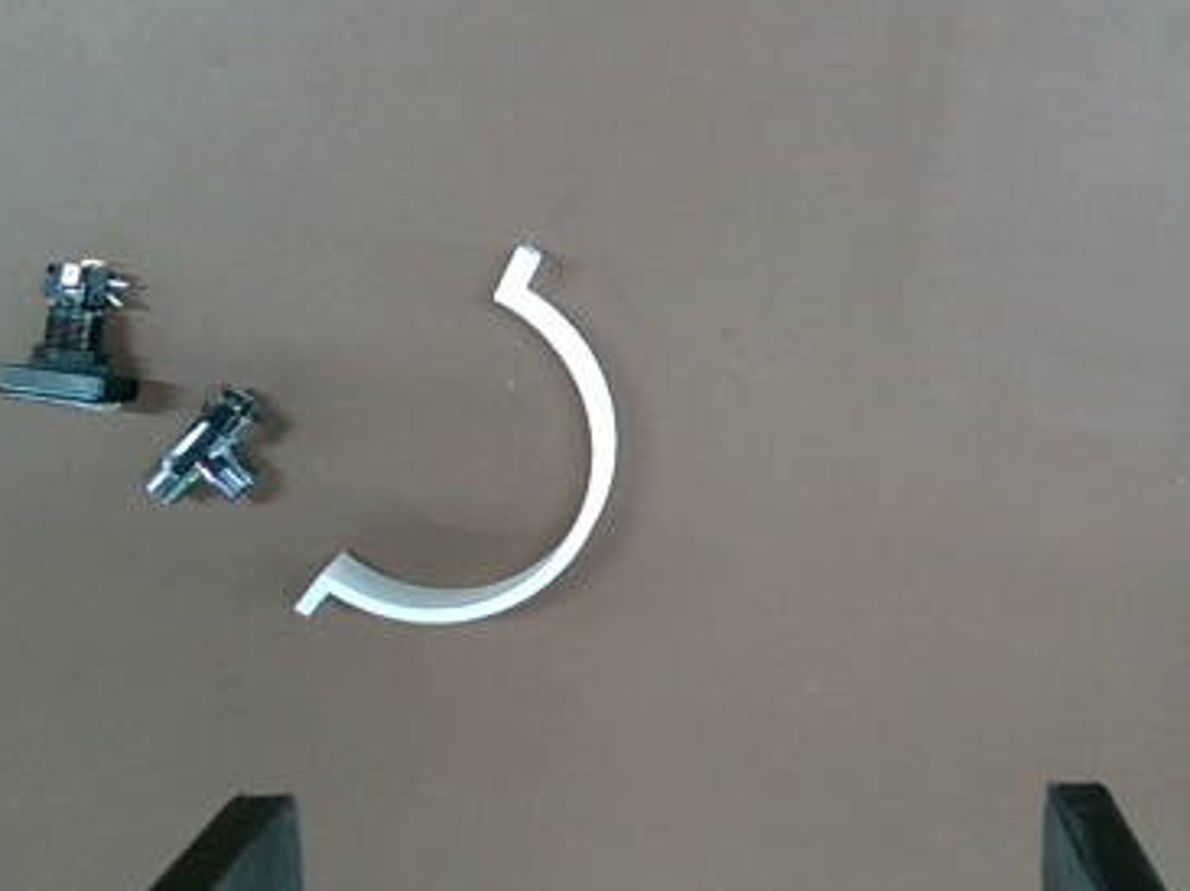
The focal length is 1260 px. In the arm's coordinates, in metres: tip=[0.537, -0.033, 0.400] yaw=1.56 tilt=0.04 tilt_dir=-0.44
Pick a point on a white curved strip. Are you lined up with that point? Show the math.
White curved strip: at (382, 596)
Going straight down, the gripper lands at: (752, 366)
Error right in the picture ~ -0.171 m
Error up in the picture ~ -0.101 m
Picture right, in the arm's axes = (cos(yaw), sin(yaw)) = (cos(1.56), sin(1.56)) = (0.011, 1.000)
Picture up, in the arm's axes = (-sin(yaw), cos(yaw)) = (-1.000, 0.011)
Move = error right * picture right + error up * picture up = -0.171 * (0.011, 1.000) + (-0.101) * (-1.000, 0.011) = (0.099, -0.172) m
Goal = tip + move = (0.537, -0.033) + (0.099, -0.172) = (0.636, -0.205) m
Length of the move = sqrt(0.099**2 + (-0.172)**2) = 0.198 m
Lined up (within 0.02 m)? 0.198 >= 0.02, so no
